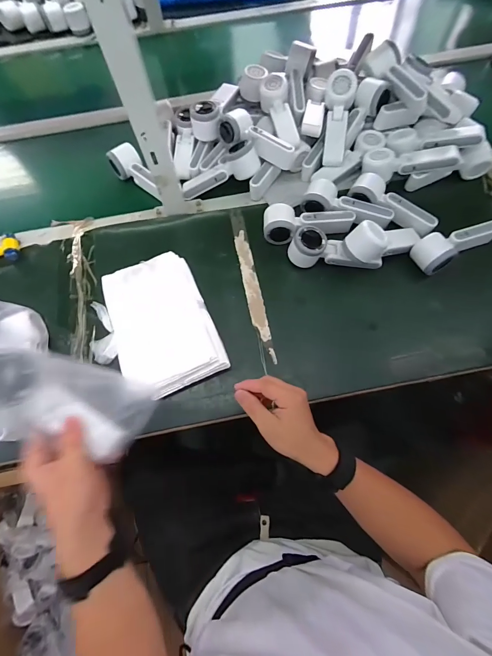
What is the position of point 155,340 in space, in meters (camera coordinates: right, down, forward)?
(-0.146, 0.021, 0.516)

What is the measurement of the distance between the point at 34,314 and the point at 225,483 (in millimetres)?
719

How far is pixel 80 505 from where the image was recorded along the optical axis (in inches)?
13.46

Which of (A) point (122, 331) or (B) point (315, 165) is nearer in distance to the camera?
(A) point (122, 331)

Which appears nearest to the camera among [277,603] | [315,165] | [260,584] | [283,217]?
[277,603]

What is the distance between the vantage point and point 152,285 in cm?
54.8

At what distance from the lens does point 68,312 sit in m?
0.578

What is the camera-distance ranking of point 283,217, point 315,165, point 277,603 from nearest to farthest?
point 277,603 → point 283,217 → point 315,165

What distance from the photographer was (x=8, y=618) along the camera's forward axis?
2.756ft

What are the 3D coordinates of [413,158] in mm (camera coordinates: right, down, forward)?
(319, -323, 604)

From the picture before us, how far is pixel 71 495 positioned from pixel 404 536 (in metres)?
0.390

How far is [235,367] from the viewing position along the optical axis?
538mm

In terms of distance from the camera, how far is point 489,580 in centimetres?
31.8

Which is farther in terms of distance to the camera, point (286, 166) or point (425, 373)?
point (286, 166)

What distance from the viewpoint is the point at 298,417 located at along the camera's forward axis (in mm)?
384

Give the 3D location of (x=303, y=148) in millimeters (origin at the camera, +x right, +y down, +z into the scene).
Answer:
(115, -360, 638)

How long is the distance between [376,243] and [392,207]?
131mm

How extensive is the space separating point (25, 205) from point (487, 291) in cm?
224.6

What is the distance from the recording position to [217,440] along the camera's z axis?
100.7 cm

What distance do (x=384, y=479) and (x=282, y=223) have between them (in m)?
0.436

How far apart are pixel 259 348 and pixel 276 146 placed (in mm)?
389

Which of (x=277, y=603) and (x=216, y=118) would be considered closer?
(x=277, y=603)

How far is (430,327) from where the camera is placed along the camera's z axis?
0.569 m
